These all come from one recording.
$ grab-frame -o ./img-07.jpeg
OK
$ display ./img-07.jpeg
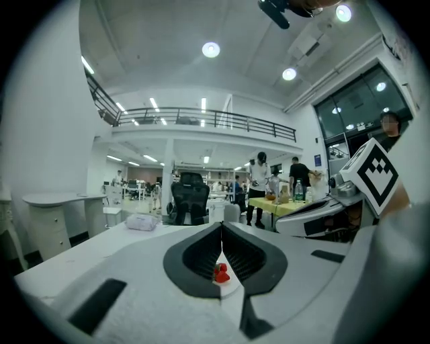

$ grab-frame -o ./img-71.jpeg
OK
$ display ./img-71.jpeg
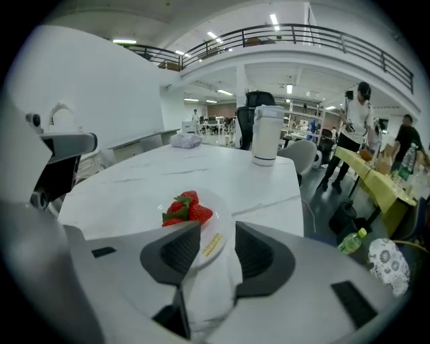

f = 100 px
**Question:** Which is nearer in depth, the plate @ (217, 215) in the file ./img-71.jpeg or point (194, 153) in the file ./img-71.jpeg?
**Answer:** The plate @ (217, 215) in the file ./img-71.jpeg.

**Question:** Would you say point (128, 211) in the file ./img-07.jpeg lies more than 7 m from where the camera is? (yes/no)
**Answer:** No.

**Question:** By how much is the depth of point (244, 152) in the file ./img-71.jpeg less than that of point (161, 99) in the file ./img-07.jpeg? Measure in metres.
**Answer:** 4.2 m.

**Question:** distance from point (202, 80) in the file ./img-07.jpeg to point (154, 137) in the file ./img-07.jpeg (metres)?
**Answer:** Approximately 3.2 m.

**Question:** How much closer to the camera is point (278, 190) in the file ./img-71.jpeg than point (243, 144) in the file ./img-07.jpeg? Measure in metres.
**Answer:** 3.2 m.

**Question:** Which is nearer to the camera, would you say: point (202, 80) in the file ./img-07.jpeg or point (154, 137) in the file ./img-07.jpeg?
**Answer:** Point (154, 137) in the file ./img-07.jpeg.

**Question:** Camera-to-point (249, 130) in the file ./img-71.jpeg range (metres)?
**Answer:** Approximately 1.1 m.

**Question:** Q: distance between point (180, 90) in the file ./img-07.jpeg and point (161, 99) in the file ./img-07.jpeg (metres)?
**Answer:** Approximately 1.4 m.

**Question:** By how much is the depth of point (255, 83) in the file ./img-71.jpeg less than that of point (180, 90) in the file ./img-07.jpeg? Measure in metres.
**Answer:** 1.0 m.

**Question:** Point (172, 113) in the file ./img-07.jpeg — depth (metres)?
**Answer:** Approximately 3.3 m.

